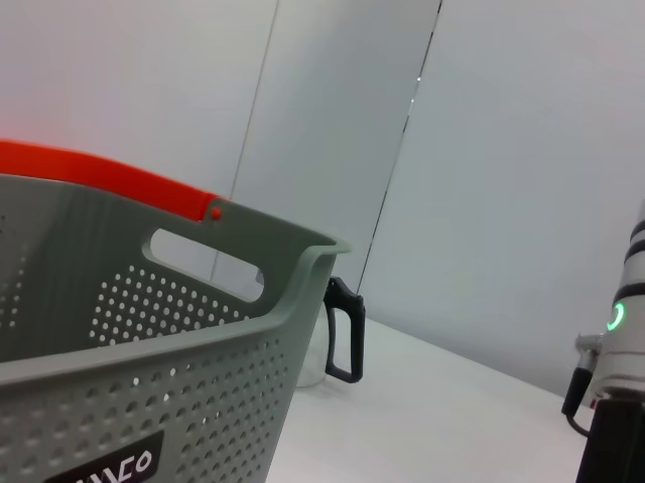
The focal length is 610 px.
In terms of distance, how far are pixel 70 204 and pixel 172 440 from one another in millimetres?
260

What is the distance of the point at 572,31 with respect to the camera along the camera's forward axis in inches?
34.00

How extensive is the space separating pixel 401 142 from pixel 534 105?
20.0 cm

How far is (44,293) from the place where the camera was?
468 millimetres

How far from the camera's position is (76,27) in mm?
457

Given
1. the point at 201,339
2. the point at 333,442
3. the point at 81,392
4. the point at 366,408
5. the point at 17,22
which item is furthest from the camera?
the point at 366,408

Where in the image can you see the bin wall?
(152, 333)

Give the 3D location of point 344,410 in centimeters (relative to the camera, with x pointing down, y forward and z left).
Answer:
(16.2, 60.7, -2.8)

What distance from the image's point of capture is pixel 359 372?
0.630 meters

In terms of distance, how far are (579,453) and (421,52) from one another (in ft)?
1.961

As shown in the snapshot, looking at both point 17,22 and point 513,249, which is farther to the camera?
point 513,249

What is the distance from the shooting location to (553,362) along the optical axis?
0.899m

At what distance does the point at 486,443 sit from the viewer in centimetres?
62.3

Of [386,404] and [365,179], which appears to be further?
[365,179]

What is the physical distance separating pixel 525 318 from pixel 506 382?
113 millimetres

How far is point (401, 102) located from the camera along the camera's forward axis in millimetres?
934

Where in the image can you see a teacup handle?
[345,333]

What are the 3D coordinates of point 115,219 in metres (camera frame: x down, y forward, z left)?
(-0.020, 0.471, 0.153)

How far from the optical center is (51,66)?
45.0cm
